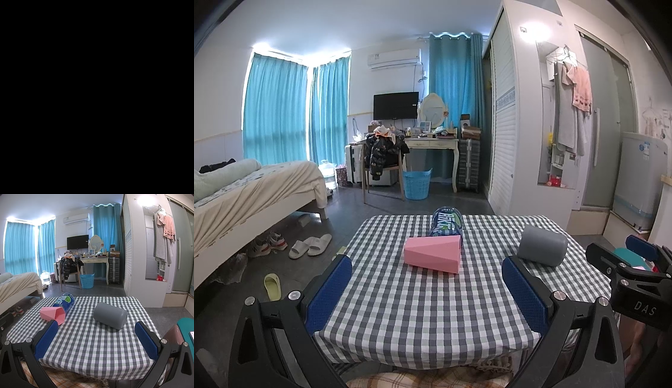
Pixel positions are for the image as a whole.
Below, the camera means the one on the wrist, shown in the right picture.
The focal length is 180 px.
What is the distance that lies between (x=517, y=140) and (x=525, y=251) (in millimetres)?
1065

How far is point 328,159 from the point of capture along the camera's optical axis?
3181 millimetres

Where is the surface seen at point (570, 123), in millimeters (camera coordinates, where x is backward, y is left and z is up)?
(-921, -1040, 593)

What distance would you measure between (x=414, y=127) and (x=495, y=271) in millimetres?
2647

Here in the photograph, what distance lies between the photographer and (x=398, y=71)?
2.381 meters

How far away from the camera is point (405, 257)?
0.309m

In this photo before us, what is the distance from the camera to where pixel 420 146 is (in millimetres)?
2333

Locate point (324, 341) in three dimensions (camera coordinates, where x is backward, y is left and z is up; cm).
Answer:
(-17.3, 14.3, -19.2)

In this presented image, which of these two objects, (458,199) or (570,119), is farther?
(458,199)

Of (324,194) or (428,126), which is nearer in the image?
(324,194)

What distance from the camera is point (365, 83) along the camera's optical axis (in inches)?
99.82

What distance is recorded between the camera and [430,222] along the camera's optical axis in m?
0.500

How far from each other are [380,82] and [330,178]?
1.794 meters

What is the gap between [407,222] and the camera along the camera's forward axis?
499 mm

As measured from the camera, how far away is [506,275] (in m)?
0.104

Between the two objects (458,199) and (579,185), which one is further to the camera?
(458,199)

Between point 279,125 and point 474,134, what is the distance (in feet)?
10.391
